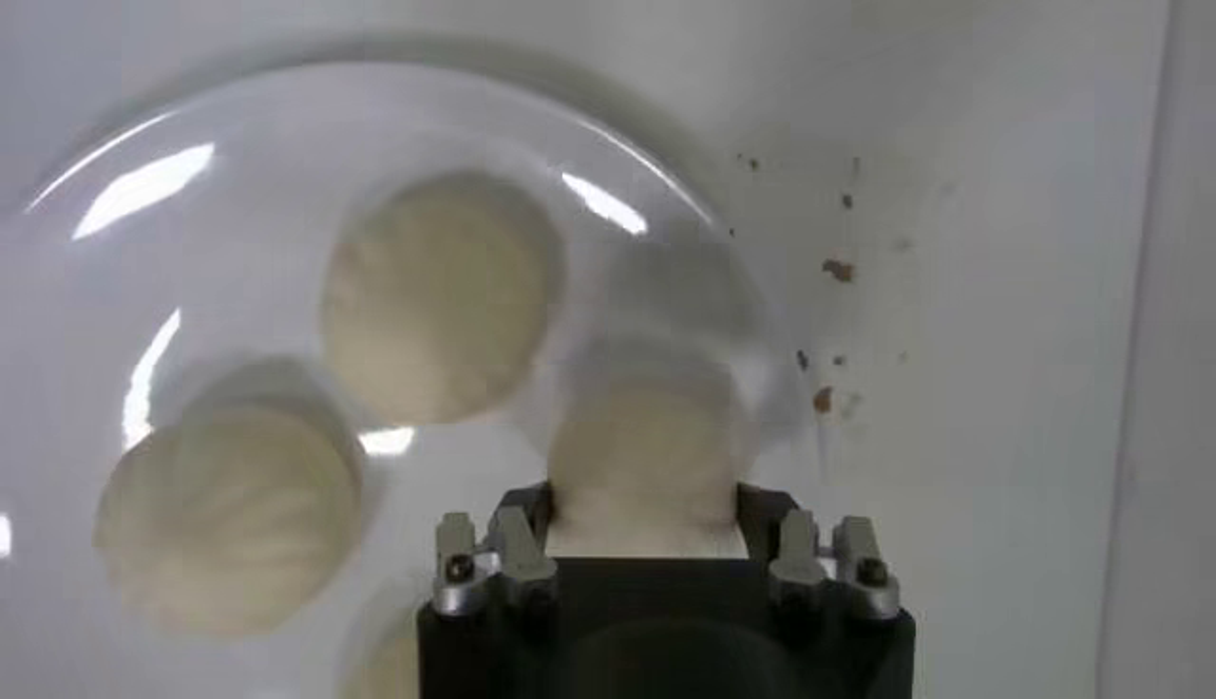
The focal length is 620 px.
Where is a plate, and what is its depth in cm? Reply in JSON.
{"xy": [113, 183], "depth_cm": 22.5}
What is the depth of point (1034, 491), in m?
0.317
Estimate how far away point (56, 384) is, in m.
0.232
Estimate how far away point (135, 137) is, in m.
0.223
